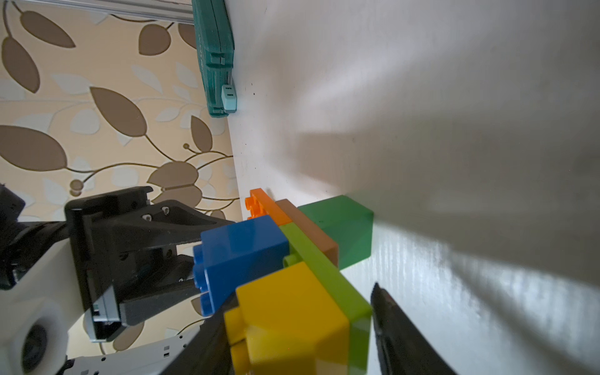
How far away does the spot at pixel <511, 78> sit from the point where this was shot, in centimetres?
Around 6.4 cm.
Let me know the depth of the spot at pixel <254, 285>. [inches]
Around 2.9 in.
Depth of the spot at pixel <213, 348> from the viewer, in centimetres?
Around 6.9 cm.
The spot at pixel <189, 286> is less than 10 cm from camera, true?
No.
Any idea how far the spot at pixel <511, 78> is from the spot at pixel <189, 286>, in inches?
Around 9.0 in.
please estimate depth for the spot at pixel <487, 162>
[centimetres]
Around 7.4 cm.
